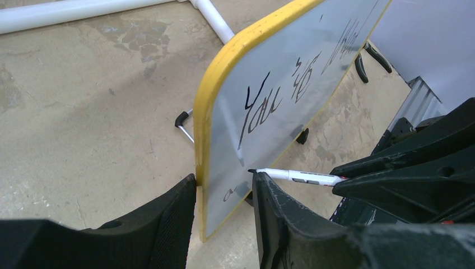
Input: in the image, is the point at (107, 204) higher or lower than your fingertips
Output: lower
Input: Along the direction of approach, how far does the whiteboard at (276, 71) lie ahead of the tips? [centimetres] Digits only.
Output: 2.8
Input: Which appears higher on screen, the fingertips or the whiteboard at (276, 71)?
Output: the whiteboard at (276, 71)
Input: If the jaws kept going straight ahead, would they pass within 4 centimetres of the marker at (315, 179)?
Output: no
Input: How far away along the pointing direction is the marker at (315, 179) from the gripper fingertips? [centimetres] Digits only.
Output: 3.2
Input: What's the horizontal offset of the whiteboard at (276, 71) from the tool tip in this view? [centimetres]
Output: right 2.6
